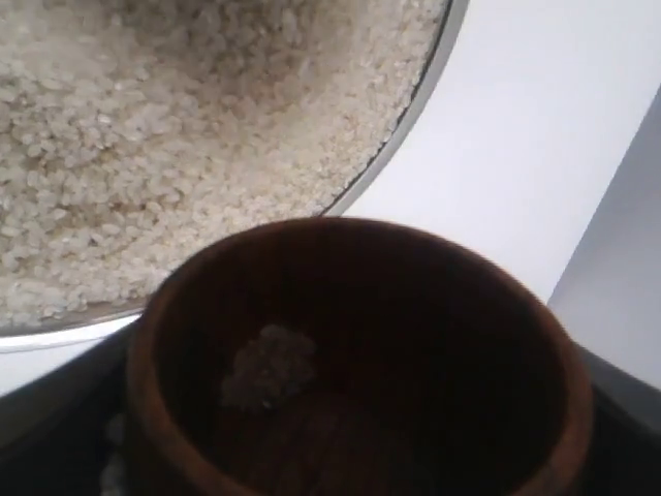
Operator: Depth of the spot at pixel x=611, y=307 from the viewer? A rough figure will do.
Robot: The depth is 16 in.
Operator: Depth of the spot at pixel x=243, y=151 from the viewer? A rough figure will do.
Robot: The depth is 7 in.
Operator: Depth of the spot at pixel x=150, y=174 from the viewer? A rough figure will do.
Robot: The depth is 6 in.
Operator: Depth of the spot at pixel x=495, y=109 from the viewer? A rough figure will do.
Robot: The depth is 10 in.
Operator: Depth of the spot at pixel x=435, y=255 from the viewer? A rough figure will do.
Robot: The depth is 4 in.
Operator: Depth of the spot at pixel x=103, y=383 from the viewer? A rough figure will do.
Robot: The depth is 3 in.
